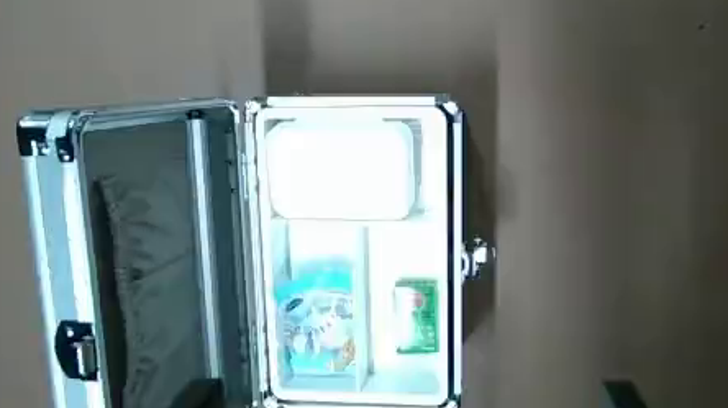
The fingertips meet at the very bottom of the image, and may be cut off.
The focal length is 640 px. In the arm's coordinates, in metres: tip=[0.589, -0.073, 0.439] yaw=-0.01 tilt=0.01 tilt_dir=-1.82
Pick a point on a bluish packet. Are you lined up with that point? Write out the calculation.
Bluish packet: at (317, 325)
Where the gripper would land: (448, 188)
Gap right in the image ≈ -0.111 m
Gap up in the image ≈ -0.120 m
Image right, in the arm's axes = (cos(yaw), sin(yaw)) = (cos(-0.01), sin(-0.01)) = (1.000, -0.010)
Image up, in the arm's axes = (-sin(yaw), cos(yaw)) = (0.010, 1.000)
Move = gap right * image right + gap up * image up = -0.111 * (1.000, -0.010) + (-0.120) * (0.010, 1.000) = (-0.112, -0.119) m
New position = tip + move = (0.589, -0.073) + (-0.112, -0.119) = (0.477, -0.192) m
Distance to move = sqrt((-0.112)^2 + (-0.119)^2) = 0.163 m
Lined up (within 0.02 m)? 0.163 >= 0.02, so no
